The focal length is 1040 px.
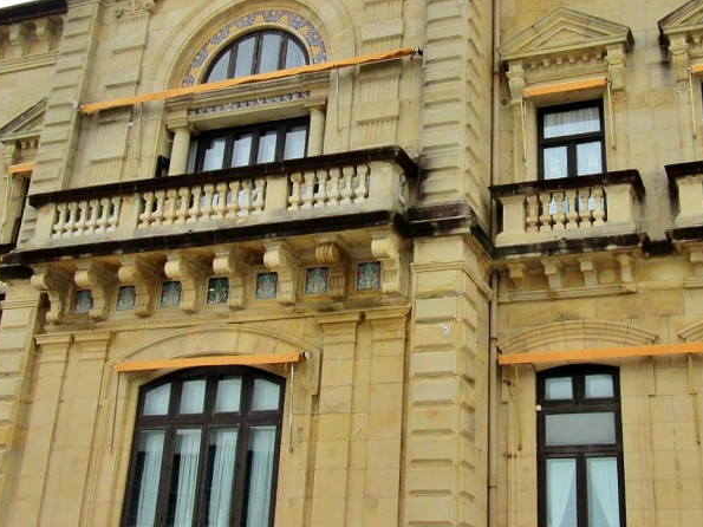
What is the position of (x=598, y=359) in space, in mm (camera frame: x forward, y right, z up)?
(16217, 3851, -1503)

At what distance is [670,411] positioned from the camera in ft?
51.1

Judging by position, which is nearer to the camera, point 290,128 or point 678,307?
point 678,307

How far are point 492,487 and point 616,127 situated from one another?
6.46 m

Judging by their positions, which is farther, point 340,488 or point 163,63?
point 163,63

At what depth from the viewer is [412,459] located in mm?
15167

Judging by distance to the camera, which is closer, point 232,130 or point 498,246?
point 498,246

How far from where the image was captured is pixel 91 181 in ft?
66.3

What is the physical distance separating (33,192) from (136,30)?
3.96 metres

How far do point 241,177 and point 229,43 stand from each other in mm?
4427

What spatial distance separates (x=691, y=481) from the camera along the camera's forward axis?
15.1 meters

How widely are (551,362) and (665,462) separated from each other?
2321 millimetres

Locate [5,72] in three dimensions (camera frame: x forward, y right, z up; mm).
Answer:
(24638, -8042, 4454)

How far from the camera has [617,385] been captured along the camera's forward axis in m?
16.2

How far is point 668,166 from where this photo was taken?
53.6 ft

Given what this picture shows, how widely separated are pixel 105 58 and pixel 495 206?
8.93m

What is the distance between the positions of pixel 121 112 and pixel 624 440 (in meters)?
11.4

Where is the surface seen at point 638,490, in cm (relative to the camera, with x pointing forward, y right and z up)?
(1533, 421, -333)

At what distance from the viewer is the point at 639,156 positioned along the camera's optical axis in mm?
17423

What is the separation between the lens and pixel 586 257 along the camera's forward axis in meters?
16.4

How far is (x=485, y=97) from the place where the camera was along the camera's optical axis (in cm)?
1851
